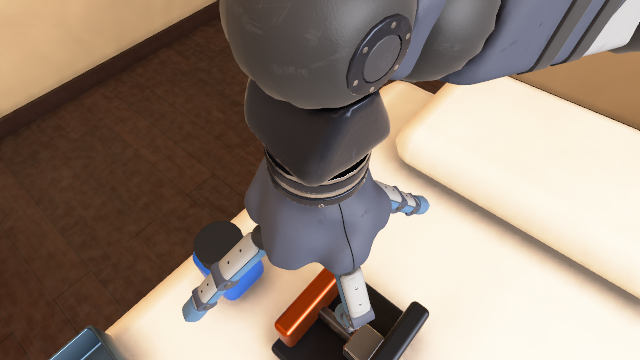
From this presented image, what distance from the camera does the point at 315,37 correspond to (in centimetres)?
11.3

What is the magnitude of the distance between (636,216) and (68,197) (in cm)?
204.6

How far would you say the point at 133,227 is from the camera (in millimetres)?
1659

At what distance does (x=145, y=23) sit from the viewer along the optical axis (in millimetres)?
2317

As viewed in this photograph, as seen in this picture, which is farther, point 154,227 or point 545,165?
point 154,227

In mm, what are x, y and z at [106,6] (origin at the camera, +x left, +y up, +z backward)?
(1184, 962, -2102)

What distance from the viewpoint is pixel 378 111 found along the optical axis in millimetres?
163

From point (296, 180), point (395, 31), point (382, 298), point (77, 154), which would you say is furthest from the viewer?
point (77, 154)

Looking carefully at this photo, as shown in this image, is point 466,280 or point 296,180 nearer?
point 296,180

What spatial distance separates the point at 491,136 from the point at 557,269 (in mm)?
260

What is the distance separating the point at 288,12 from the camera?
11.1 cm

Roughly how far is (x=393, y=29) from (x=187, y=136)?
199.4 centimetres

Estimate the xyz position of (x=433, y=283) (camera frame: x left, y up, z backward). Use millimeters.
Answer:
(-196, -178, -654)

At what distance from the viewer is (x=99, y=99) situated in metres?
2.181

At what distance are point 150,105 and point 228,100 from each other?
0.440 metres

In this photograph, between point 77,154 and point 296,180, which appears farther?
point 77,154

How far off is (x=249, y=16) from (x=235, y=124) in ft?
6.423

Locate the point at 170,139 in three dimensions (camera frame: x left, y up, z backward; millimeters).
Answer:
(776, 210, -1967)

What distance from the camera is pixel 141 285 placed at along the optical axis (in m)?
1.498

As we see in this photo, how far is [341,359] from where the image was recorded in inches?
22.07

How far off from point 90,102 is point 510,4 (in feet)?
8.078

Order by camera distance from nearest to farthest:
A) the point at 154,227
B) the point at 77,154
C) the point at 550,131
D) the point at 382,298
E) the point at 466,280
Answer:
the point at 382,298 → the point at 466,280 → the point at 550,131 → the point at 154,227 → the point at 77,154

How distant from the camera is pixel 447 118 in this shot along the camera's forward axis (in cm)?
74.8
